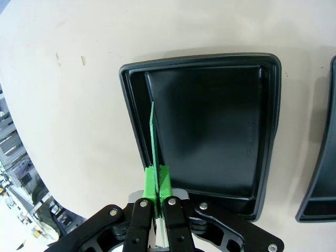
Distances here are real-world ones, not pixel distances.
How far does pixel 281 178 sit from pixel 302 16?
0.172 m

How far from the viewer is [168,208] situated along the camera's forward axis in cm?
9.6

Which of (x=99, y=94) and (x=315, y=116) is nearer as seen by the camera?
(x=315, y=116)

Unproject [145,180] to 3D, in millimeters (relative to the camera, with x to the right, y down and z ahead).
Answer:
(-16, 34, 126)

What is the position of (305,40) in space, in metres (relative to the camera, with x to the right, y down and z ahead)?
(0.116, -0.076, 0.119)

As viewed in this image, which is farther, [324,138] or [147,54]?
[147,54]

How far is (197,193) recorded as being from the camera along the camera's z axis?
0.803 feet

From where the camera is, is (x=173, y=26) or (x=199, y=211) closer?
(x=199, y=211)

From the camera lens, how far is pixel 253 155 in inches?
7.38

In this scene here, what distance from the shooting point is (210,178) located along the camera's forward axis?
8.87 inches

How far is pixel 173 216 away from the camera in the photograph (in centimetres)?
9.0

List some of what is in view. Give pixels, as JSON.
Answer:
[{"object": "BCB", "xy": [153, 136]}]

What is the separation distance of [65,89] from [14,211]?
2.137 m

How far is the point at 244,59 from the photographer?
126 millimetres

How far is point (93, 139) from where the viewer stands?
279mm

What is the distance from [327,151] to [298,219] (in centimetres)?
8.5

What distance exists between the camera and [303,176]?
0.177 m

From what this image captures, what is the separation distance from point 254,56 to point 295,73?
0.051 m
